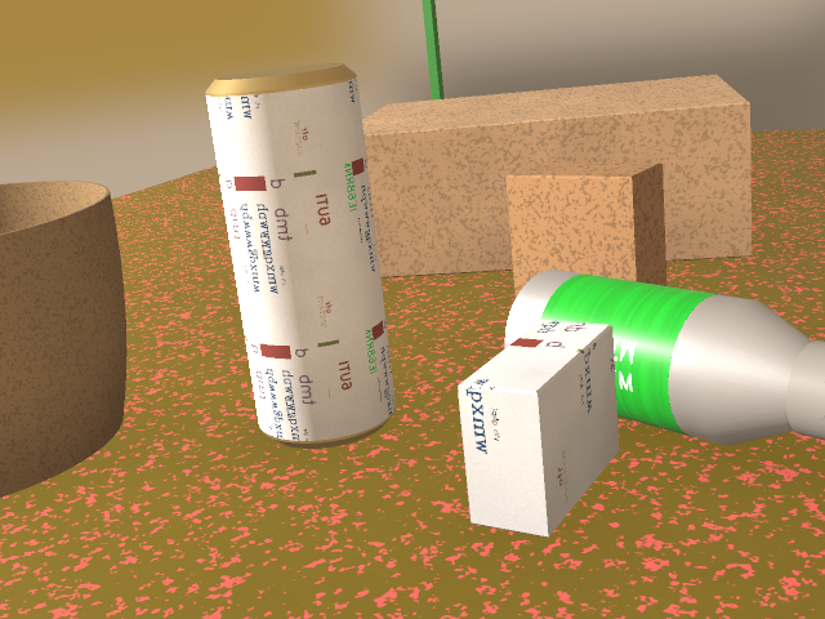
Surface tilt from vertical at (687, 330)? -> 48 degrees
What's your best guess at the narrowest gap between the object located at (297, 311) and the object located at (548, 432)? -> 62 millimeters
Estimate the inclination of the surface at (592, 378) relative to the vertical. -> 0 degrees
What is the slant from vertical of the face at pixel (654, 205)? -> 0 degrees
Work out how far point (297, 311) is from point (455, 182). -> 235 millimeters
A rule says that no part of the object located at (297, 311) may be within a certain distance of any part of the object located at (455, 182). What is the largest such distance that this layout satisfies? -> 181 millimeters
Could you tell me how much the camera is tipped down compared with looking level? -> 17 degrees
